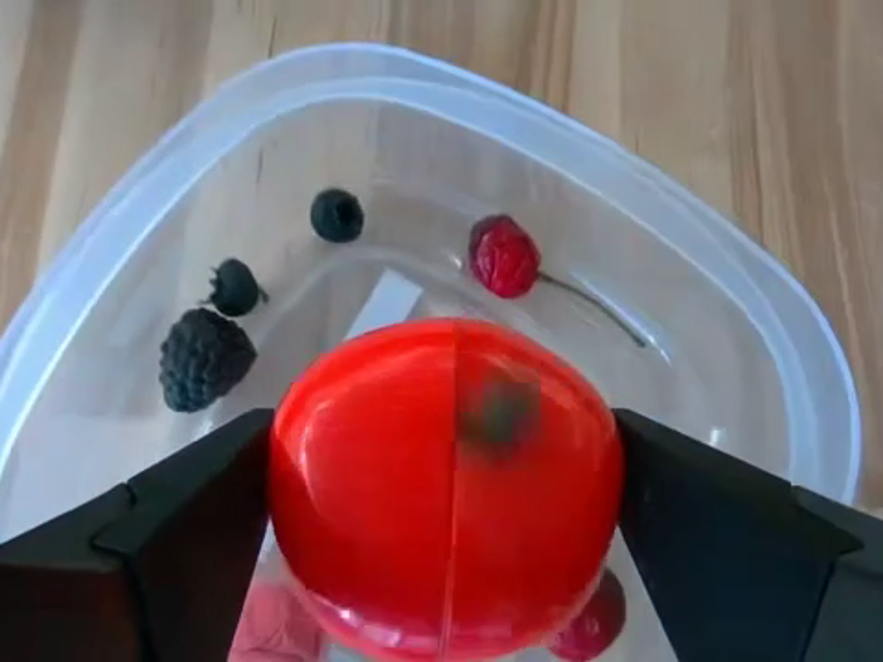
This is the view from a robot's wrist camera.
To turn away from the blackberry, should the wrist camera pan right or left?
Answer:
right
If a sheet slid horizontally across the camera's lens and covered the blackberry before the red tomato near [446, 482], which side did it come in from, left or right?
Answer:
left
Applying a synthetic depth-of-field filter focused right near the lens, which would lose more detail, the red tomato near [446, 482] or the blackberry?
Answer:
the blackberry
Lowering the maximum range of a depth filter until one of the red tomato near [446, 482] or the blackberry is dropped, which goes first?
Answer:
the blackberry
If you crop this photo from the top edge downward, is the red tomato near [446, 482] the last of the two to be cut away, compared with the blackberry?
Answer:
yes
